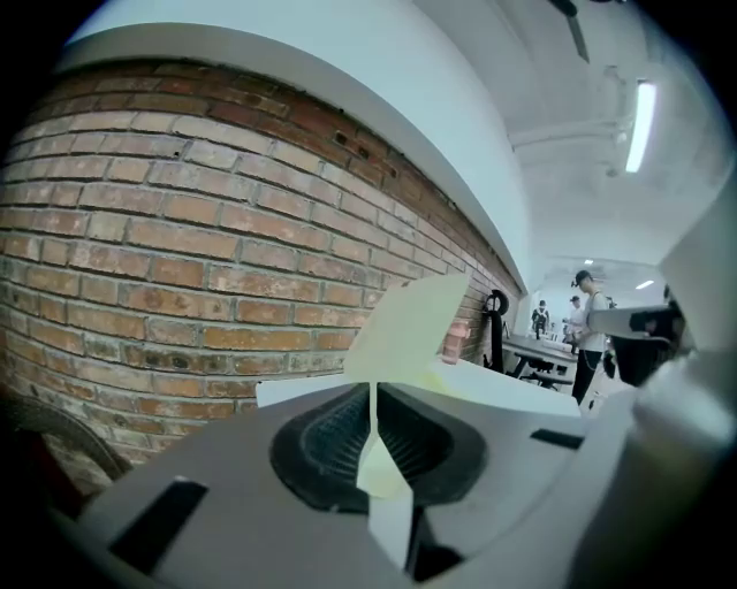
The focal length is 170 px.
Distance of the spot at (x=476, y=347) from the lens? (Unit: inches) Roughly 44.4 in from the viewpoint.
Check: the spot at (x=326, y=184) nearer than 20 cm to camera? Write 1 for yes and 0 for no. 0
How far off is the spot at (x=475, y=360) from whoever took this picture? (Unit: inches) 45.6 in.
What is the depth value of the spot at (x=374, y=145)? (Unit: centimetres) It's 42.7 cm away.
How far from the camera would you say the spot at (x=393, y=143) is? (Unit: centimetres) 41.3 cm, roughly.
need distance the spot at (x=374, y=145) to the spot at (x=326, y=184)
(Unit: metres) Roughly 0.230 m in a straight line.
